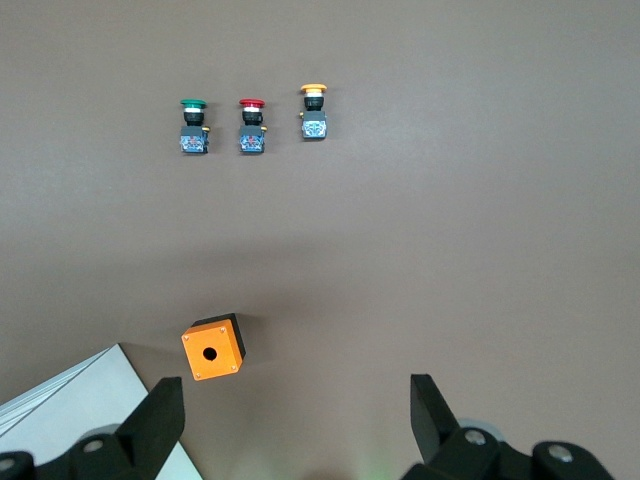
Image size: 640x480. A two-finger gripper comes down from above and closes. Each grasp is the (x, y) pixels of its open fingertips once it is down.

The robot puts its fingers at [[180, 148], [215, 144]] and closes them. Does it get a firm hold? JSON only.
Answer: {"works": true}

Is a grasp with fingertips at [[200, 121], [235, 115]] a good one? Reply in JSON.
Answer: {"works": false, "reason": "finger_hits_object"}

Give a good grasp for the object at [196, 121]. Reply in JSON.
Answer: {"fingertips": [[196, 156], [197, 98]]}

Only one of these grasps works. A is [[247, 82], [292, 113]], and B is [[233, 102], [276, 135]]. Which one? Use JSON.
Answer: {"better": "B", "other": "slips"}

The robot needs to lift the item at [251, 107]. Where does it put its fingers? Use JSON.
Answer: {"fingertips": [[236, 126], [274, 128]]}

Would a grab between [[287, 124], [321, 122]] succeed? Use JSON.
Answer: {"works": false, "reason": "finger_hits_object"}

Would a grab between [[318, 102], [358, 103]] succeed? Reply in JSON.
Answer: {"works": false, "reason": "finger_hits_object"}

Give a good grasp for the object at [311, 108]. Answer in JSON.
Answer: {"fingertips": [[296, 113], [331, 113]]}

